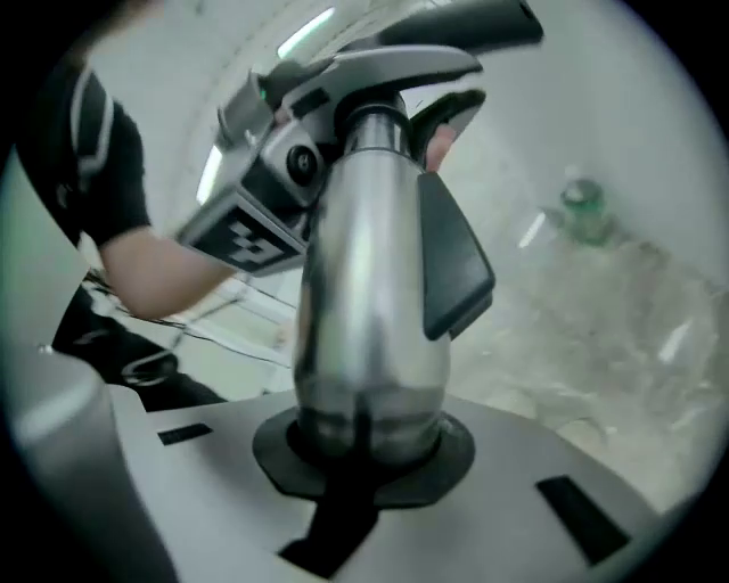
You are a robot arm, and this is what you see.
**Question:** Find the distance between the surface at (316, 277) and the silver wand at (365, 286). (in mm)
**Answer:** It comes to 28 millimeters.

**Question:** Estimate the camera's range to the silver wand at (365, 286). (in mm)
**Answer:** 83 millimeters, roughly.

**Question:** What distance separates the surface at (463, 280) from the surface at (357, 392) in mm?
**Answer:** The distance is about 75 millimeters.

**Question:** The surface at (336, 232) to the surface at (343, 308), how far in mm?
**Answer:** Roughly 40 millimeters.

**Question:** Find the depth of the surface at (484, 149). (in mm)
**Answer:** 853 millimeters.

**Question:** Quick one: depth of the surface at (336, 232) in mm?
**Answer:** I'd estimate 88 millimeters.

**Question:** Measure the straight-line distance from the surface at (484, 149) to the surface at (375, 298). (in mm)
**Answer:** They're about 1505 millimeters apart.

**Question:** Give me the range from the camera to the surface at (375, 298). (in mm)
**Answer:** About 82 millimeters from the camera.

